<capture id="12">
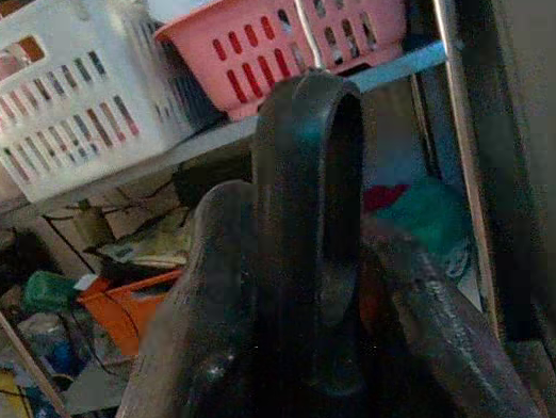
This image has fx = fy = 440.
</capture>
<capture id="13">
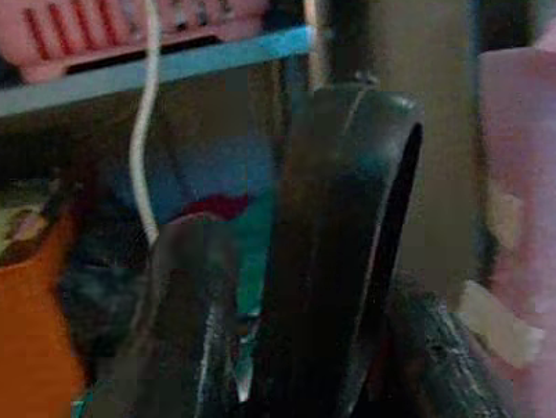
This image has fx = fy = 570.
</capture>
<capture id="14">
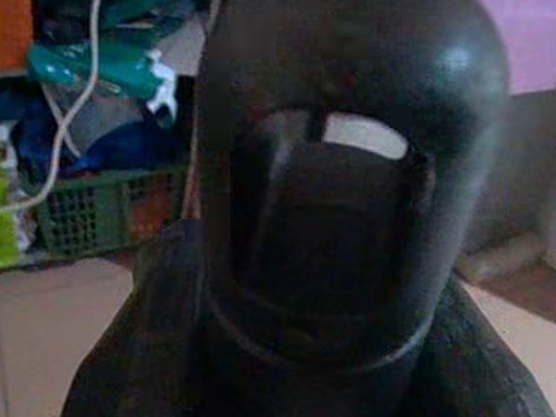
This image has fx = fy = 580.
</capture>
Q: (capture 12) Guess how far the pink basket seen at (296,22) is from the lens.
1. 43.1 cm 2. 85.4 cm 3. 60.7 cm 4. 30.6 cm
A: 1.
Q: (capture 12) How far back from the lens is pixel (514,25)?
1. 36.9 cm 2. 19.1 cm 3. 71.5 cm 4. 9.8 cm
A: 1.
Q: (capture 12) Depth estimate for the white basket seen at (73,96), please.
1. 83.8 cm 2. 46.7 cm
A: 2.
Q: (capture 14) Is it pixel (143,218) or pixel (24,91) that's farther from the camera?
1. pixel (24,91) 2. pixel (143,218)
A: 2.
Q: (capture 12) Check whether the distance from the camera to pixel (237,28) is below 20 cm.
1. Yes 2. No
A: 2.
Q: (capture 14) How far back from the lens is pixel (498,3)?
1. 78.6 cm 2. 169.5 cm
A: 1.
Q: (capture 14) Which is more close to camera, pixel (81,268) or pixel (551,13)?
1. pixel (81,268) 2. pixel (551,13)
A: 2.
